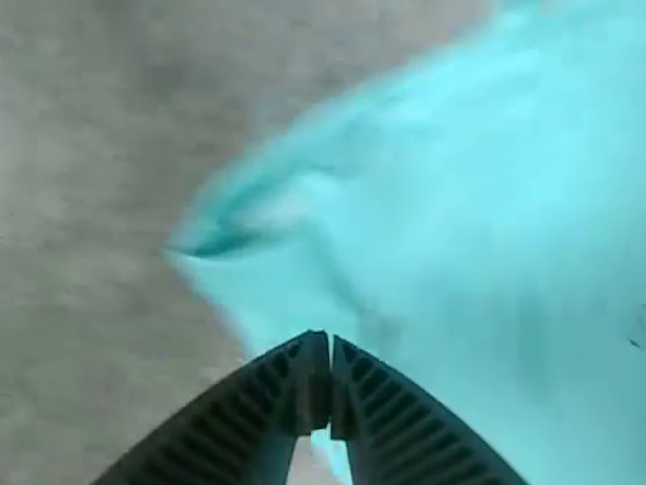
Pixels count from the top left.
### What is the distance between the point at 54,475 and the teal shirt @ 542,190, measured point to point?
16.7 cm

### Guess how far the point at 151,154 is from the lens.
16.4 cm

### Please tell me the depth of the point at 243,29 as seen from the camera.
15.1 cm

